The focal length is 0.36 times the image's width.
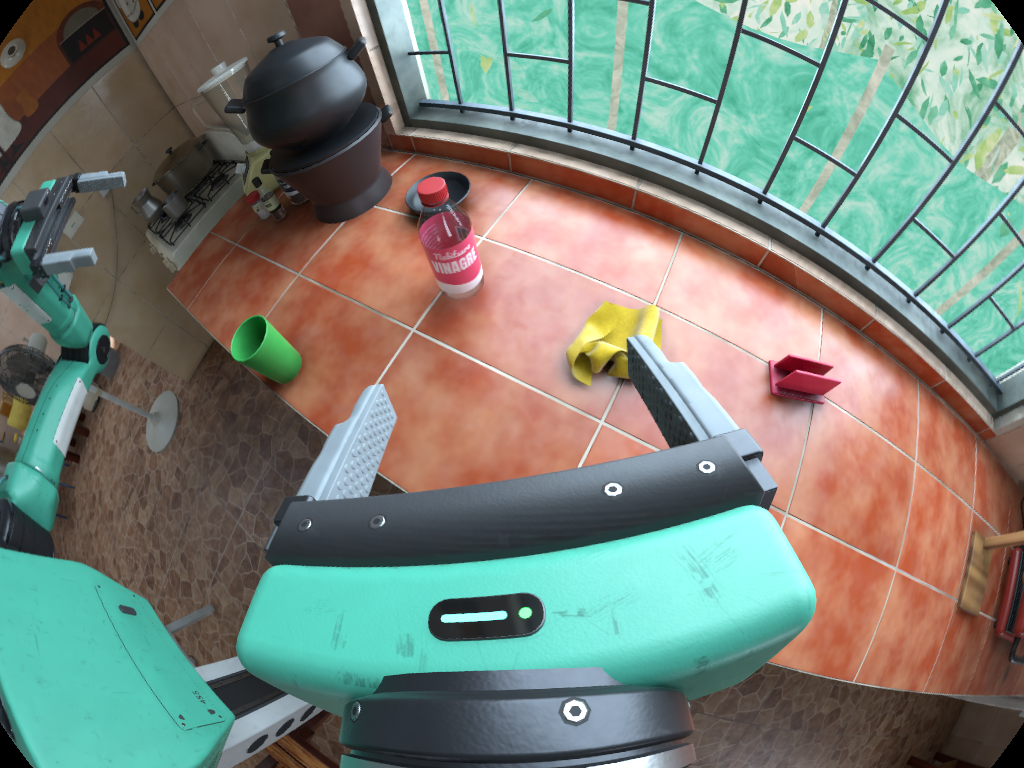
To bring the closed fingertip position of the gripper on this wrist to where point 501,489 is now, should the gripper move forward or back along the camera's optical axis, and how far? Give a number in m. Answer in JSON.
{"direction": "back", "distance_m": 0.089}

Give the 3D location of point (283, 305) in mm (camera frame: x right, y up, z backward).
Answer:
(-420, 144, -581)

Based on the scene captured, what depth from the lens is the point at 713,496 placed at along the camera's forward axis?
0.202ft

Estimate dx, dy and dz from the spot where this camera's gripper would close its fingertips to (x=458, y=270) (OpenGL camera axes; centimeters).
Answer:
(-6.8, 14.9, -30.9)

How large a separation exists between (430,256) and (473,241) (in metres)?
0.059

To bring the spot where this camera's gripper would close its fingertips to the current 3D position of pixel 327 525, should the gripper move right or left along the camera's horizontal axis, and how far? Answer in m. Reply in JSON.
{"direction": "left", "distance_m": 0.040}

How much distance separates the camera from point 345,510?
0.255ft

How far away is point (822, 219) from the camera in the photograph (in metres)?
1.156

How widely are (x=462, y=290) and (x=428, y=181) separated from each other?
0.173 meters

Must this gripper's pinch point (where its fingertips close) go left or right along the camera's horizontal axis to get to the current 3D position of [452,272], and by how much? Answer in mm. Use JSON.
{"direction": "left", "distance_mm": 76}

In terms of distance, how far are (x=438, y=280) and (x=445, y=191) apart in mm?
148

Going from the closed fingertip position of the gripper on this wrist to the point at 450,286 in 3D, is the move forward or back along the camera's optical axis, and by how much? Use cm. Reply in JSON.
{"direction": "forward", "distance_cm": 34.0}

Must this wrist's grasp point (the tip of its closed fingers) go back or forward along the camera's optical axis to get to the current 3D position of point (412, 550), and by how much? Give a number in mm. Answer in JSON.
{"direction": "back", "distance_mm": 99}

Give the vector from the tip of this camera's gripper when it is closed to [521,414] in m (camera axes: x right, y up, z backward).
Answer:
(0.015, -0.041, -0.307)

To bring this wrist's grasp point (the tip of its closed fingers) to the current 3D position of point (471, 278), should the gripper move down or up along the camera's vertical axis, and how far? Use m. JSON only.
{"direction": "up", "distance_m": 0.146}

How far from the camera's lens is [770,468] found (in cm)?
41.2

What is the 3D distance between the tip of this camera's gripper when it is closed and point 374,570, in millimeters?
112

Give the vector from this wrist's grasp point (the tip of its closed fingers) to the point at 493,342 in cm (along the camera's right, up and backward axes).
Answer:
(-2.3, 5.6, -34.8)

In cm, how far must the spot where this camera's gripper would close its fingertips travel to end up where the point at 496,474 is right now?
30.4

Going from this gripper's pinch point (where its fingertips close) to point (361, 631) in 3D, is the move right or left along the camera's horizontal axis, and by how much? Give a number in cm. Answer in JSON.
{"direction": "left", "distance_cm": 2.3}
